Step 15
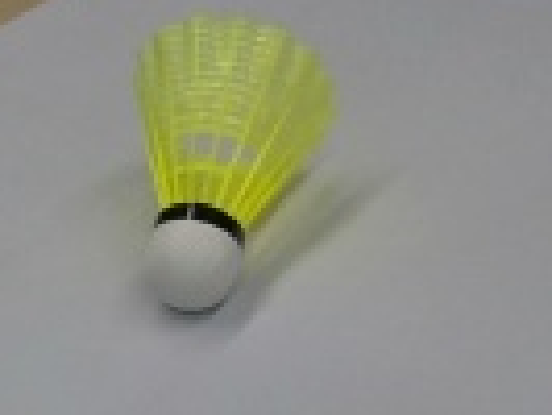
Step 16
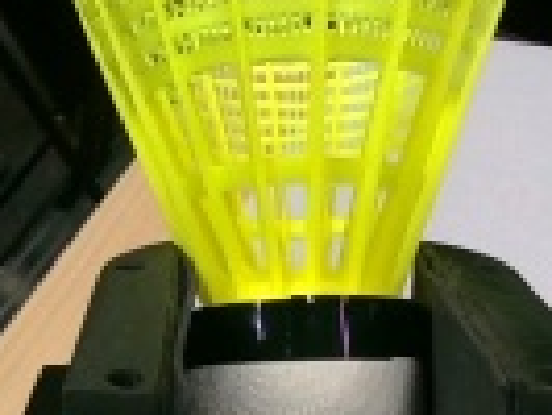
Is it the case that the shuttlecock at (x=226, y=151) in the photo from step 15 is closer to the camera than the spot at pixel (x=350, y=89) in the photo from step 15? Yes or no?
Yes
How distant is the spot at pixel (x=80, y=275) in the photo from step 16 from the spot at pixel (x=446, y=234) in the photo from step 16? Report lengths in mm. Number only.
193
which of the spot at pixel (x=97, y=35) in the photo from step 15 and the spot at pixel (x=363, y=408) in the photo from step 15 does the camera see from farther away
spot at pixel (x=97, y=35) in the photo from step 15
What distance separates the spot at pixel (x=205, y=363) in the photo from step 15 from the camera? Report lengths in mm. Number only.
238
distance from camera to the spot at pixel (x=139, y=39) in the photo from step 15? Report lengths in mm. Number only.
409
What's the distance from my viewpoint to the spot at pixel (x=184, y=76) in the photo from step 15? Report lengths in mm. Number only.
269
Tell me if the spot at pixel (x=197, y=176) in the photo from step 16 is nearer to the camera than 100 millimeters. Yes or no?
Yes
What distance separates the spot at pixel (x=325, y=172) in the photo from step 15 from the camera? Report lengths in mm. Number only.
314
